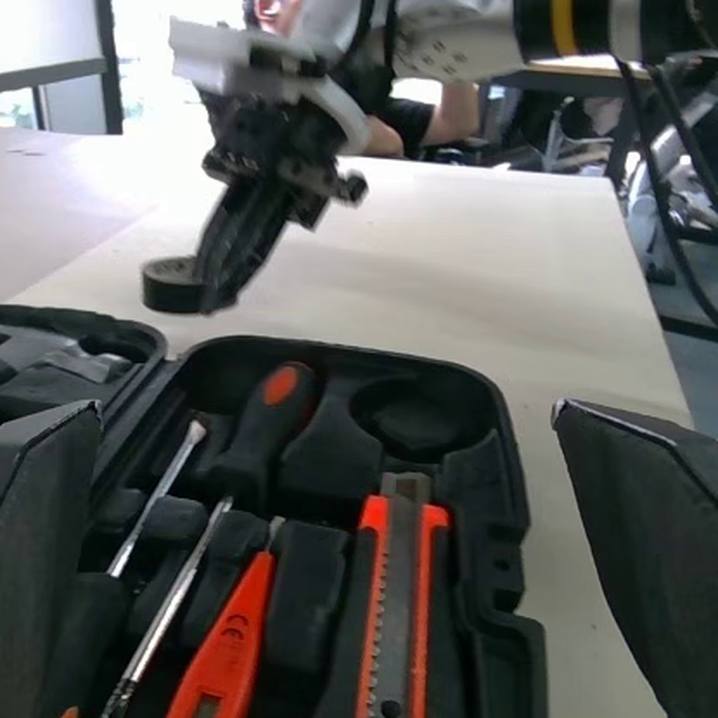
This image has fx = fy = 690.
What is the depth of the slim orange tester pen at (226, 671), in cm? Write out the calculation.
Physical size ≈ 1.7 cm
Edges: (194, 657), (255, 683)
Size in pixels = sqrt((255 - 194)^2 + (683 - 657)^2) = 66 px
Distance = focal length * physical size / size in pixels = 690 * 1.7 / 66 = 17.8 cm
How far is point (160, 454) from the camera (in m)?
0.256
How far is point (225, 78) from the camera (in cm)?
28.7
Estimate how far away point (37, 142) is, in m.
0.841
